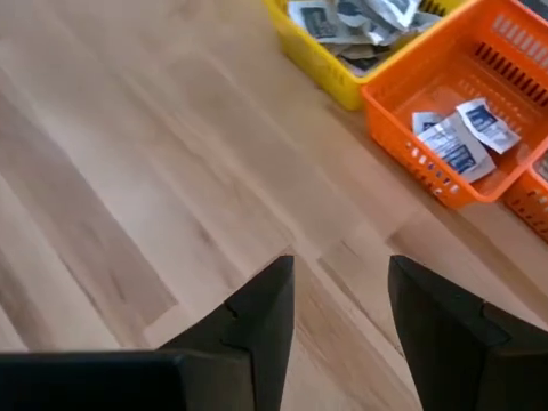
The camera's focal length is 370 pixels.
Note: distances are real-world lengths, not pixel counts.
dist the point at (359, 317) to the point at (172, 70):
24.9 cm
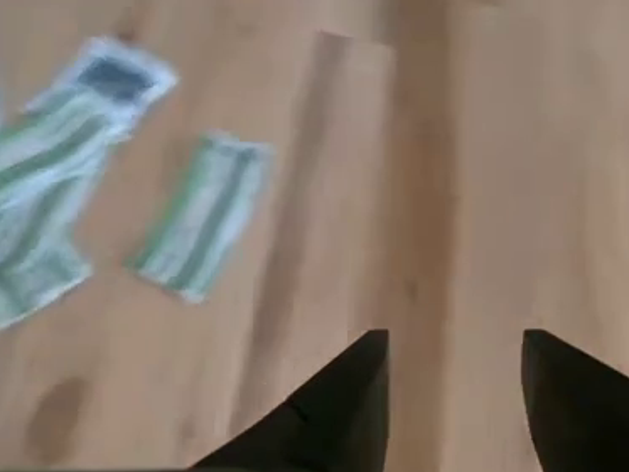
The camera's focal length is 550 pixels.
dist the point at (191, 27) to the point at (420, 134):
13.7 cm
